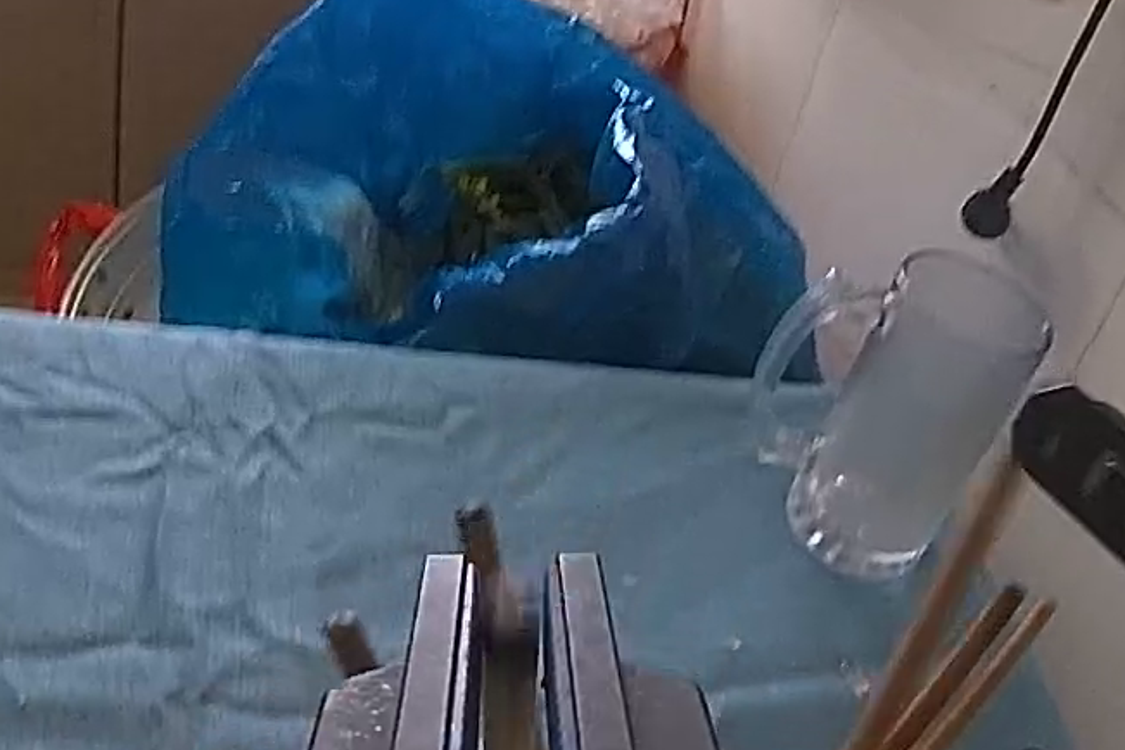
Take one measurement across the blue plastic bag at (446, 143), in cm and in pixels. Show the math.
Actual size ≈ 39.5 cm
Edge pixels: (215, 120), (748, 174)
Size in pixels = √((748 - 215)² + (174 - 120)²) = 536 px
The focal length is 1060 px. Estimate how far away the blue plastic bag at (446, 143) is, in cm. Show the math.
Depth = focal length · actual size / size in pixels = 1060 · 39.5 / 536 = 78.1 cm
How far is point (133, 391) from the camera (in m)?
0.495
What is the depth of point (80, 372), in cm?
49.5
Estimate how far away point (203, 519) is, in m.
0.446
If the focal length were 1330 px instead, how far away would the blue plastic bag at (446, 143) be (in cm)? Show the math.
Depth = focal length · actual size / size in pixels = 1330 · 39.5 / 536 = 98.0 cm
